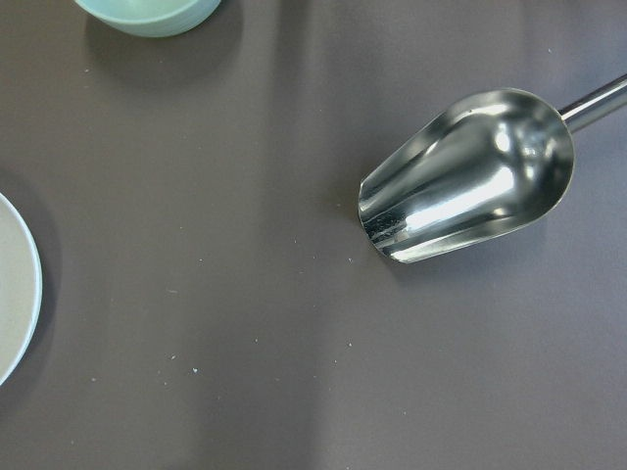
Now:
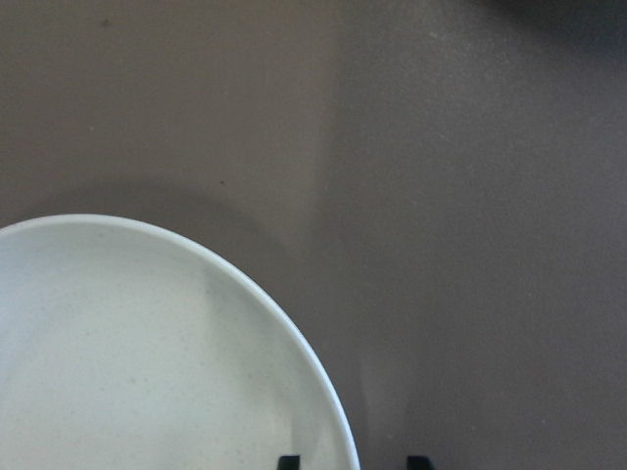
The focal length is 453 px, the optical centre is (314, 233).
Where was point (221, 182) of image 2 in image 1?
out of view
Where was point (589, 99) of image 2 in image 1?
[143, 106]
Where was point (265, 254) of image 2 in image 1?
[13, 184]
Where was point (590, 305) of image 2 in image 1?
[147, 188]
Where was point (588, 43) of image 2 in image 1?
[142, 85]
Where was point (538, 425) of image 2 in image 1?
[130, 243]
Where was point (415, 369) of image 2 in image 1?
[79, 226]
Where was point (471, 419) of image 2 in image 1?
[103, 245]
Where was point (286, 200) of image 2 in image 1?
[22, 158]
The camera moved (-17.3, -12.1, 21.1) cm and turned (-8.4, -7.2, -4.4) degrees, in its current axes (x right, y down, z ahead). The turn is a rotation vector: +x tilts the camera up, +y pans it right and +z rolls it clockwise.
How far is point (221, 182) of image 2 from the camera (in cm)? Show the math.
Same point in image 1: out of view, so can't triangulate
Estimated depth ≈ 17.6 cm
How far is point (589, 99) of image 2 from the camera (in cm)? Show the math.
Same point in image 1: (143, 106)
Lens distortion: small
Without the rotation = (143, 106) rotated by (8.4, 7.2, 4.4) degrees = (211, 26)
Disparity in x = 211 - 589 = -378 px
Pixels from centre = 211 - 314 = -103 px
Depth = (focal length * move right - pixels from centre * move ahead) / disparity = (453 * (-17.3) - (-103) * 21.1) / (-378) = (-7836.9 - (-2173.3)) / (-378) = -5663.6 / (-378) = 15.0 cm
